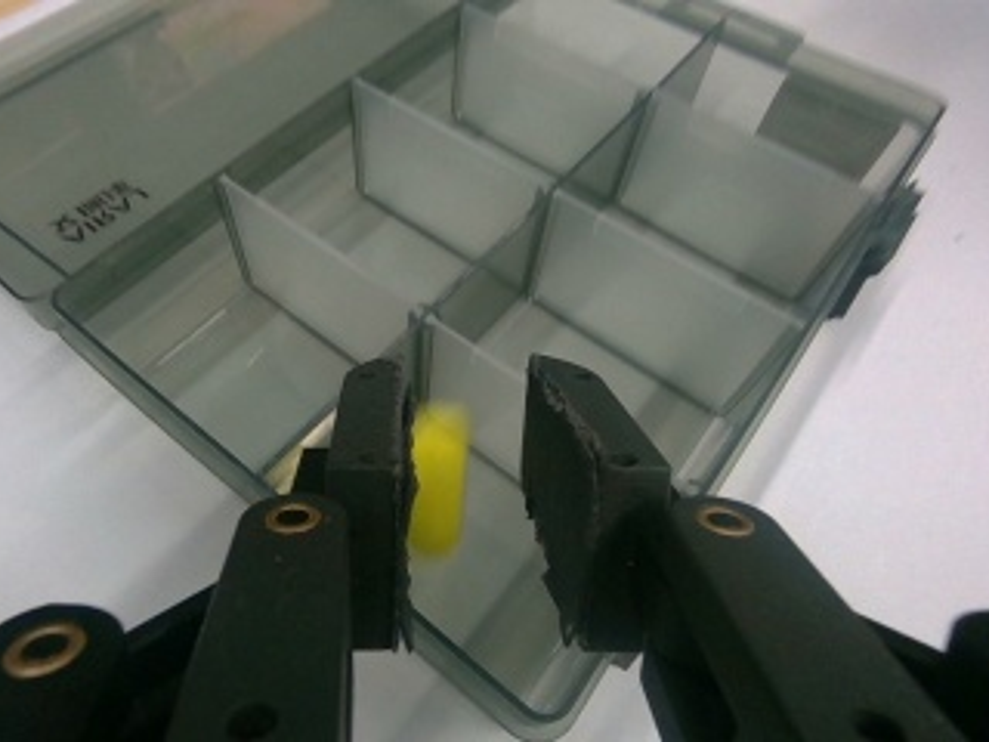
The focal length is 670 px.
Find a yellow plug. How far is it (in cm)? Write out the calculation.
Position in the image: (443, 428)
Endpoints: (435, 555), (443, 407)
Span in the image = sqrt((443 - 435)^2 + (555 - 407)^2) = 148 px
Physical span: about 3.4 cm
Depth = focal length * physical span / span in the image = 670 * 3.4 / 148 = 15.4 cm
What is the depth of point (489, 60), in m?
0.207
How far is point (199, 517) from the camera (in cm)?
16.1
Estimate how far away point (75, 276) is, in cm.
14.8
